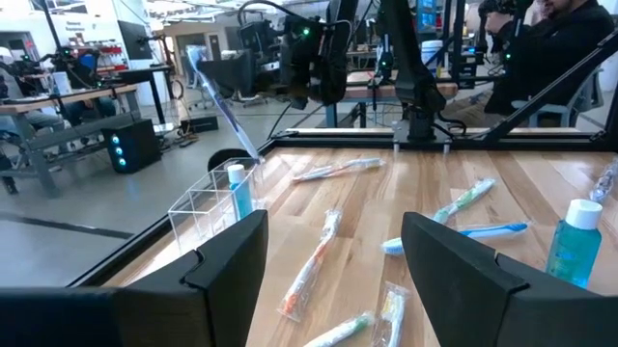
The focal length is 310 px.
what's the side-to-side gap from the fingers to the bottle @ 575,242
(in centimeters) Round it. Around 22 cm to the right.
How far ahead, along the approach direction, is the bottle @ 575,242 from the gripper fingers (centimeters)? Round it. 14 cm or so.
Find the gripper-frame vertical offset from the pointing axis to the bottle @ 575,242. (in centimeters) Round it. Move the gripper 9 cm down.
